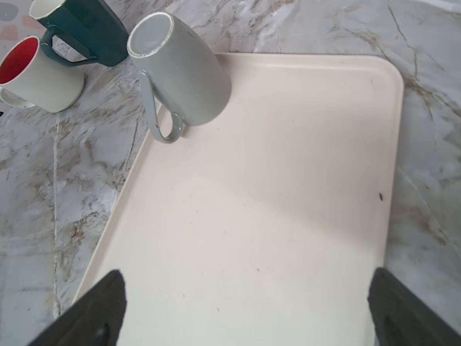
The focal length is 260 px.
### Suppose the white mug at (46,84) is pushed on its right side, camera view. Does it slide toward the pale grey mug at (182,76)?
no

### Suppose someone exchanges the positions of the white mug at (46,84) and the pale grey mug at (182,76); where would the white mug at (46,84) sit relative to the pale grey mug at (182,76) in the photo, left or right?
right

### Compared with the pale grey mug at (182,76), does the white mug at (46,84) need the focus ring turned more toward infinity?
yes

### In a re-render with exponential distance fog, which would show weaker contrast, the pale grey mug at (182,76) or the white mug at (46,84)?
the white mug

